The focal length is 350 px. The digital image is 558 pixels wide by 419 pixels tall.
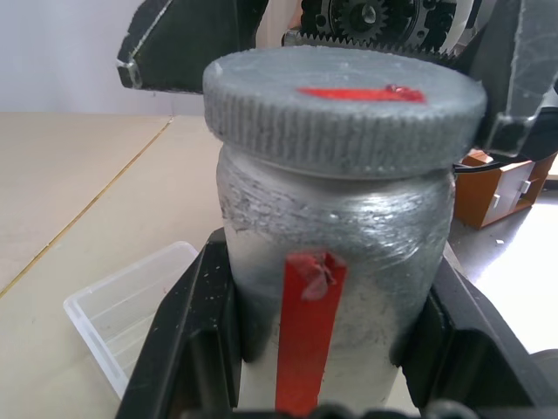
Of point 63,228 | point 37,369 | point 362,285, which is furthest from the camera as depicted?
point 63,228

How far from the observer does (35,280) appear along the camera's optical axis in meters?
0.288

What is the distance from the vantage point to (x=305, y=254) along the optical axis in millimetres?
56

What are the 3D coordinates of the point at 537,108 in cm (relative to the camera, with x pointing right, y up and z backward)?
(4.2, 1.7, -5.5)

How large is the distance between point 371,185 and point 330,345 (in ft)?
0.102

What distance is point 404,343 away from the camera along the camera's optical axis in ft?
0.230

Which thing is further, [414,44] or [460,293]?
[414,44]

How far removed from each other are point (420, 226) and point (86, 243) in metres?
0.350

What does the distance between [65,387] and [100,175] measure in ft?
1.004

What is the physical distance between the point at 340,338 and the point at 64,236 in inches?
14.21

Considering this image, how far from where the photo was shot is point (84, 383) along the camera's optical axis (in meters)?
0.211

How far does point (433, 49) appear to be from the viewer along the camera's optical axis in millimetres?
112

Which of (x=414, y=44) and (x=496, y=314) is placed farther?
(x=414, y=44)

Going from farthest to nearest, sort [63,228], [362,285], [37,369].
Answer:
[63,228], [37,369], [362,285]

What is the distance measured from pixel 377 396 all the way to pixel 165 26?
0.299 ft

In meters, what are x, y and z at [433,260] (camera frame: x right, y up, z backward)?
(0.027, -0.009, -0.062)

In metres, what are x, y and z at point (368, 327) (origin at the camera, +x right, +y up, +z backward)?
(0.016, -0.021, -0.062)

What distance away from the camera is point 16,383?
212 mm

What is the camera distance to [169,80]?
72 mm

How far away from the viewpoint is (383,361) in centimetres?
7.0

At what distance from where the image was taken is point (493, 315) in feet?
0.201

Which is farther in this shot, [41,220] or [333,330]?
[41,220]
